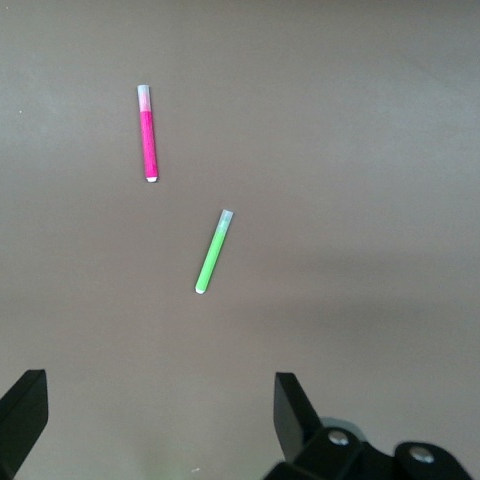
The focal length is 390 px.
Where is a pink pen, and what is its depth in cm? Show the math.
Pixel: (144, 90)
Edges: (143, 85), (152, 181)
Size in pixels = √((152 - 143)² + (181 - 85)²) = 96 px
Real size ≈ 13.4 cm
Depth = focal length · real size / size in pixels = 390 · 13.4 / 96 = 54.4 cm
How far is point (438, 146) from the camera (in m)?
0.552
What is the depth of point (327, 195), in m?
0.567
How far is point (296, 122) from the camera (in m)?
0.548
